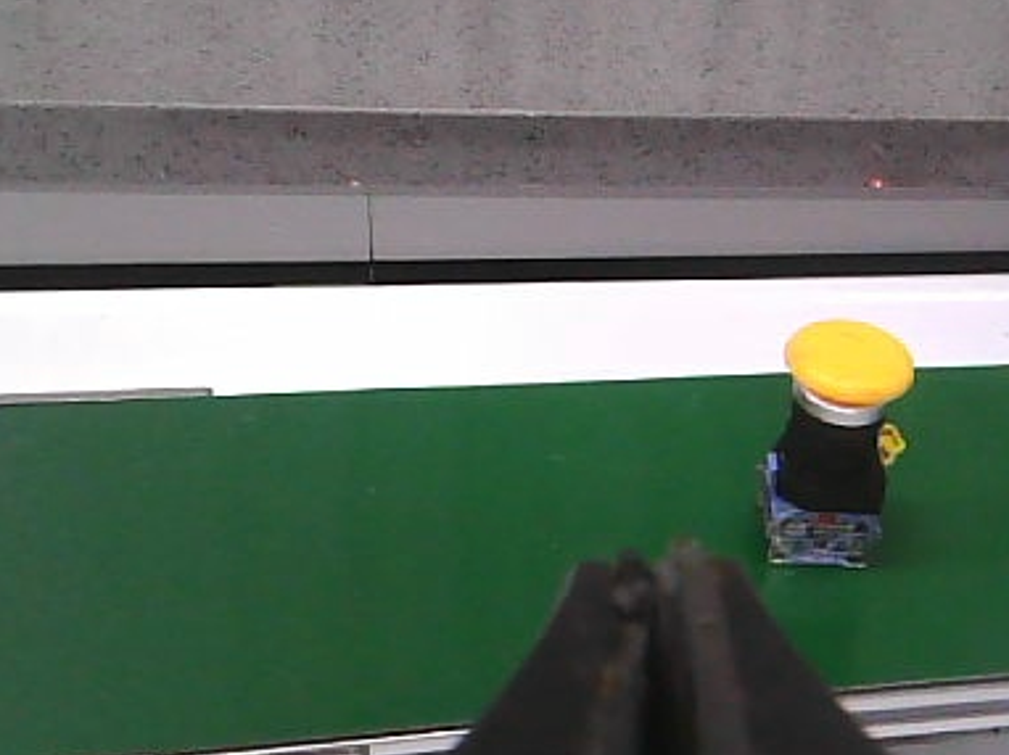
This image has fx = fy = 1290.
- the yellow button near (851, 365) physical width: 0.037 m.
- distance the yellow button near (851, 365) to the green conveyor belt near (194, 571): 0.203 m.
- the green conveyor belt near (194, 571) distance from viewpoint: 0.385 m.
